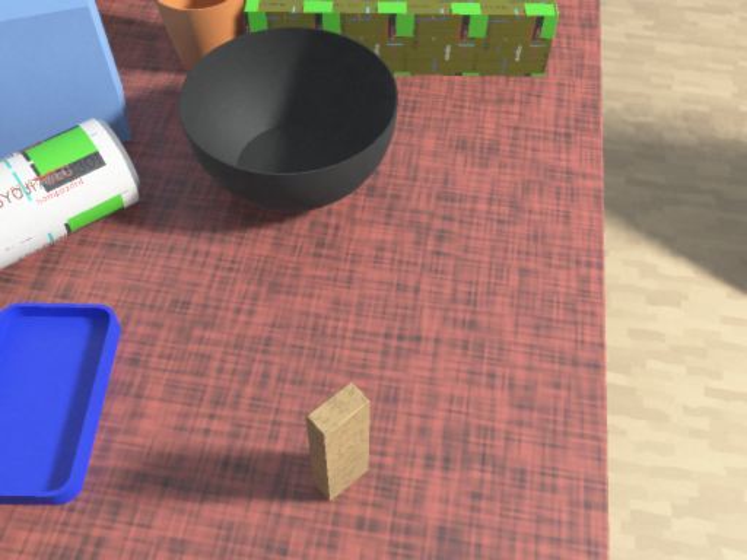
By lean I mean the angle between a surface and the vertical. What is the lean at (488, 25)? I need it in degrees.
0
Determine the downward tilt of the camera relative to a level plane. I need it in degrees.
54
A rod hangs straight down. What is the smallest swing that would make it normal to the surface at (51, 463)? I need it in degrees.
0
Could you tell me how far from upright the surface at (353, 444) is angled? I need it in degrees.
0
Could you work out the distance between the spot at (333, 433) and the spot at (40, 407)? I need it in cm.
21.1
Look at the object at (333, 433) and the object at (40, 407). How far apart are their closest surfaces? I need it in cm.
13.6
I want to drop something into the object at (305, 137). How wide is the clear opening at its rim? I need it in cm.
15.3
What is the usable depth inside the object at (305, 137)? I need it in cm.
7.1
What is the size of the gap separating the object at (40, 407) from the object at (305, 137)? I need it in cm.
11.2
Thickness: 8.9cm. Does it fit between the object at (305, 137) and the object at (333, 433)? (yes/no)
yes
